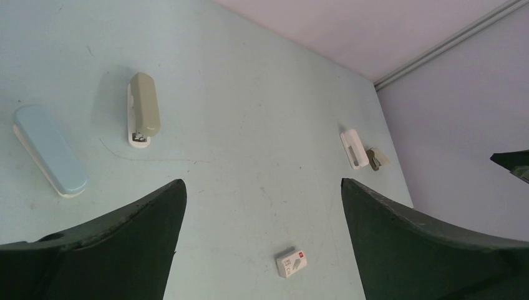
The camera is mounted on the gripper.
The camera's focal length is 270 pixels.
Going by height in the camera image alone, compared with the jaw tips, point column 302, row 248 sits lower.
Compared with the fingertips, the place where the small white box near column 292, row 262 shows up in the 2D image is lower.
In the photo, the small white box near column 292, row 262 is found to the right of the gripper.
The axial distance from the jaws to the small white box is 6.4 centimeters.
